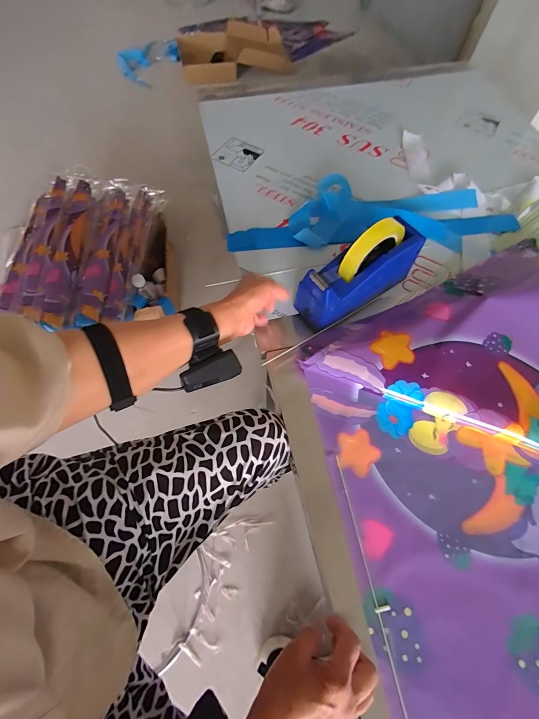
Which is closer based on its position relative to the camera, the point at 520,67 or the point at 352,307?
the point at 352,307

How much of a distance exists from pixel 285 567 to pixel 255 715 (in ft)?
1.70

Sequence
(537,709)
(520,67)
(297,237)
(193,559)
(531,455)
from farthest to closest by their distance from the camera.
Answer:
(520,67) > (193,559) > (297,237) > (531,455) > (537,709)

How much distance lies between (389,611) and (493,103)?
1106 mm

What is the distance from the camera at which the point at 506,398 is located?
1.424ft

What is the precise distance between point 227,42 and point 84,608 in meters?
2.28

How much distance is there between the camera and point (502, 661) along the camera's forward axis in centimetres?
34.7

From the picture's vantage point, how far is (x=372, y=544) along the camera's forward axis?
0.39 metres

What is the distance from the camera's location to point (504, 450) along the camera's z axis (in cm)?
44.4

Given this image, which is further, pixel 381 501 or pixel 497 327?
pixel 497 327

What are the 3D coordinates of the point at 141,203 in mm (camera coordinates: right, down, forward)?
(-397, -483, 980)

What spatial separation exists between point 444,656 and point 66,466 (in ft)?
1.56

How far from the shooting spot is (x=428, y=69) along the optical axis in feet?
2.88

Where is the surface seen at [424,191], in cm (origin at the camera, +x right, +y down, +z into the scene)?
(31.8, -34.5, 64.9)

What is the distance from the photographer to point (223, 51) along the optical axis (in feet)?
5.30

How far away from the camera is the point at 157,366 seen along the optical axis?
1.094 ft

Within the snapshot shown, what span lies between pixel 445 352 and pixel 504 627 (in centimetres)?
32.7

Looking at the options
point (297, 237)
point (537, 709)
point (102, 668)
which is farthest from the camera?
point (297, 237)

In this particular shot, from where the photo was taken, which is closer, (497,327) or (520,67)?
(497,327)

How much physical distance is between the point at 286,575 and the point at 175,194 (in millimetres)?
1423

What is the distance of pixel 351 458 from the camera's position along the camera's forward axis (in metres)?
0.44

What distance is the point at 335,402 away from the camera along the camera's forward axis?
1.551ft

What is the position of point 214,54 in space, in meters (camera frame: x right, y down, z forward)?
(-0.288, -1.599, 1.660)
